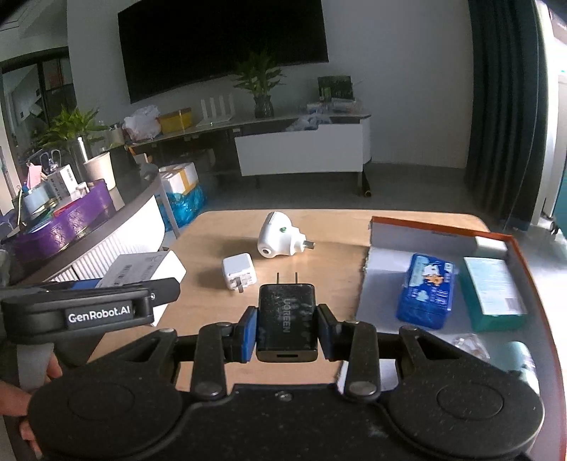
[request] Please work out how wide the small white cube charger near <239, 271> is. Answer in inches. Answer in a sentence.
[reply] To grasp the small white cube charger near <239, 271>, the gripper must open about 1.5 in.
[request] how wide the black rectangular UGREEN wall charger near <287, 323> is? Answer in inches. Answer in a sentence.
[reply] The breadth of the black rectangular UGREEN wall charger near <287, 323> is about 1.0 in.
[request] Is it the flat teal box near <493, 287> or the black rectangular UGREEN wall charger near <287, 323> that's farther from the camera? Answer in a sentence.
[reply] Of the pair the flat teal box near <493, 287> and the black rectangular UGREEN wall charger near <287, 323>, the one farther out is the flat teal box.
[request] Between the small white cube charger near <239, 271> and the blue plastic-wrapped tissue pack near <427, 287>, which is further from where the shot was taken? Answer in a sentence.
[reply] From the camera's viewpoint, the farther of the blue plastic-wrapped tissue pack near <427, 287> and the small white cube charger near <239, 271> is the small white cube charger.
